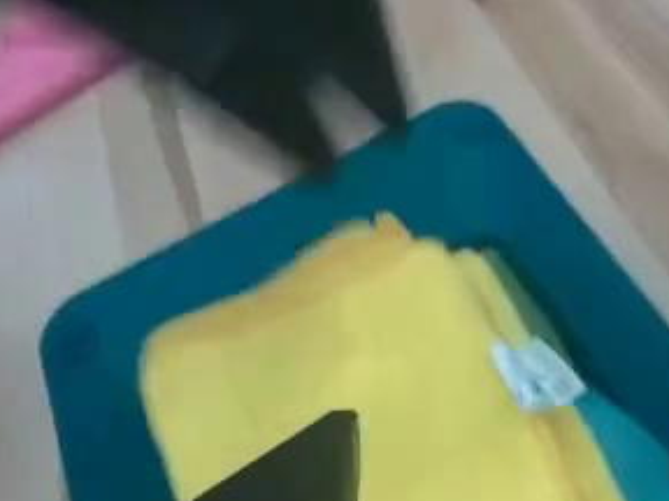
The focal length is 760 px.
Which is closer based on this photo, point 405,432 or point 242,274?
point 405,432

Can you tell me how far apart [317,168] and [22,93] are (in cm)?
35.7

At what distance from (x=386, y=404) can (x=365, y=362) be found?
1.5 cm

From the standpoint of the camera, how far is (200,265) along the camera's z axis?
0.970 feet

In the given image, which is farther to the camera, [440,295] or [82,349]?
[82,349]

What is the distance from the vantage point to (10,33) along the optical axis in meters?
0.538

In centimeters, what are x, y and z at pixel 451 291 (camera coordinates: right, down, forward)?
(3.4, 1.2, 21.5)

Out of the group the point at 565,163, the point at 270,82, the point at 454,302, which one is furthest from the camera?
the point at 565,163

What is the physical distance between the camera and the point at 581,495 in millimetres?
174

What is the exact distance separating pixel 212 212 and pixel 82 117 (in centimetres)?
13.2

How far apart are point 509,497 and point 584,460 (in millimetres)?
22

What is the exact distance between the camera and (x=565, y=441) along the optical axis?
0.183 metres

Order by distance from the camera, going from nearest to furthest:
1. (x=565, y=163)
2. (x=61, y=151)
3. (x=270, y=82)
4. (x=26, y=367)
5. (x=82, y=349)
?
(x=270, y=82) < (x=82, y=349) < (x=565, y=163) < (x=26, y=367) < (x=61, y=151)

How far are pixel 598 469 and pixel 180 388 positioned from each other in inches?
4.78

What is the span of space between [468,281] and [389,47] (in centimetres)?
7.3

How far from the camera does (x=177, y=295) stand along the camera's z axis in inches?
11.51

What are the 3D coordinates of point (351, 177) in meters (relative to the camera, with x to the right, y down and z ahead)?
(0.008, -0.029, 0.308)

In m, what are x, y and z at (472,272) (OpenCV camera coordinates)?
(0.041, 0.007, 0.221)

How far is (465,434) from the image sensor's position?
0.189 m

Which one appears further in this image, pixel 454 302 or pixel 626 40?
pixel 626 40

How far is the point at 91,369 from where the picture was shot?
0.281m

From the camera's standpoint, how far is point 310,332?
0.223 metres

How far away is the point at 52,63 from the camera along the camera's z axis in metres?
0.496
